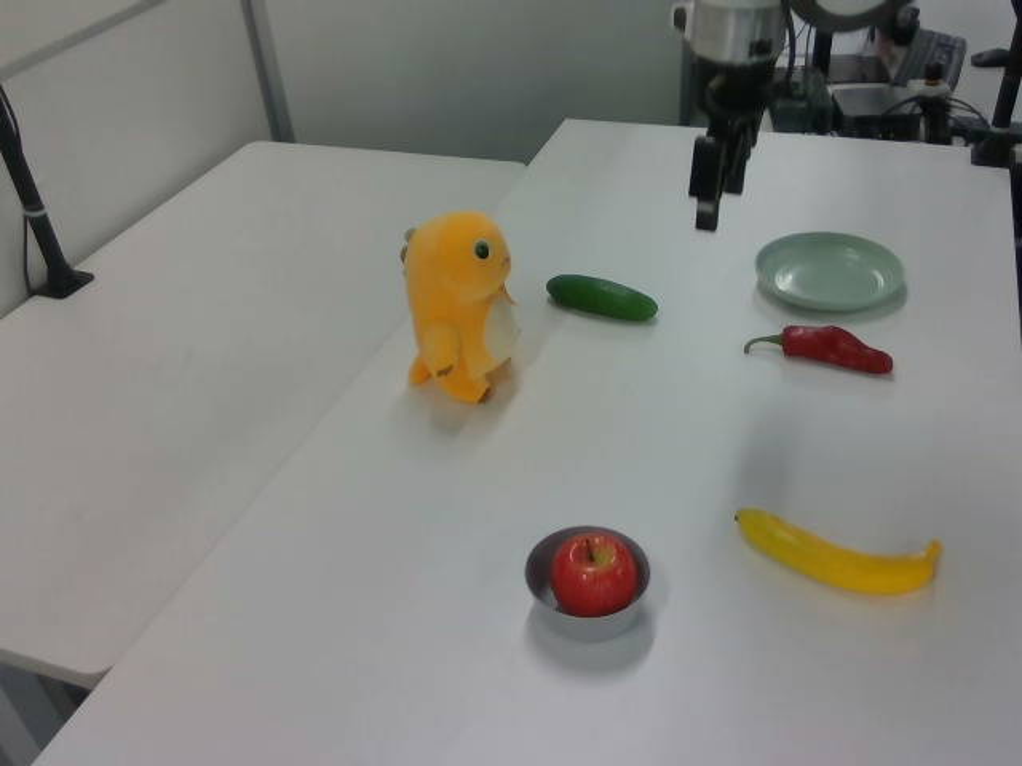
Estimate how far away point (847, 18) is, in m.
0.78
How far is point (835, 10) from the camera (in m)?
0.77
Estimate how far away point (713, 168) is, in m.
0.94
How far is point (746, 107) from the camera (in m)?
0.93
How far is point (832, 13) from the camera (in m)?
0.78
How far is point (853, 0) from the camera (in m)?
0.77
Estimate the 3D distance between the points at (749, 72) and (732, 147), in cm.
7.7
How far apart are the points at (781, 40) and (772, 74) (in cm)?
3.5
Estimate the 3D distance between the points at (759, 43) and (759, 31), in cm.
1.2
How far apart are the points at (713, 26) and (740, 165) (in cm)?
18.8
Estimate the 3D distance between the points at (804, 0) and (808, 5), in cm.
0.6
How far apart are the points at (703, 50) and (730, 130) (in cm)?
8.1
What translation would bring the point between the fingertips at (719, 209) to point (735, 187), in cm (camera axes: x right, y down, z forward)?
2.3, -2.9, 2.5
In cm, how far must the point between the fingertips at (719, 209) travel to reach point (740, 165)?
5.6
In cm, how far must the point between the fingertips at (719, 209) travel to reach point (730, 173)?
7.4
